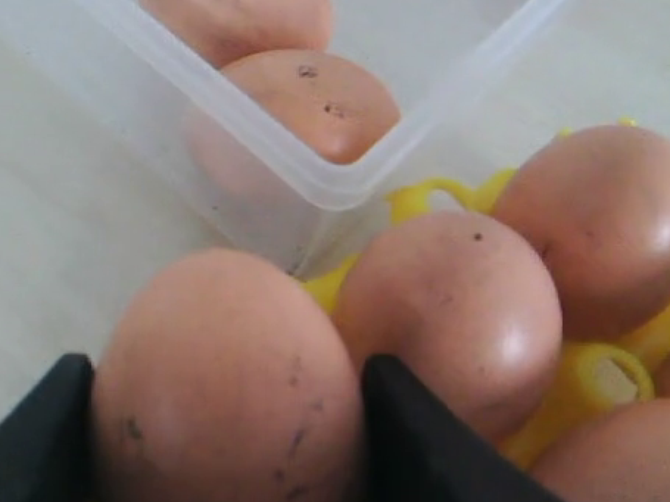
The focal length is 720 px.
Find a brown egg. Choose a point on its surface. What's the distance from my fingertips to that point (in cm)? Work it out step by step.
Where the fingertips would meet: at (230, 406), depth ≈ 12.0 cm
Brown egg: at (230, 446), depth ≈ 8.8 cm
Ahead = object depth - fingertip depth = 8.8 - 12.0 = -3.2 cm
Right of the fingertips ≈ 0.0 cm
Down from the fingertips ≈ -0.4 cm
Total distance = √(ahead² + right² + down²) = √((-3.2)² + 0.0² + (-0.4)²) = 3.2 cm
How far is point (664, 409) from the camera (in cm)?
12.8
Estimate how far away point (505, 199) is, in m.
0.164
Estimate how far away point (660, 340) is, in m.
0.158
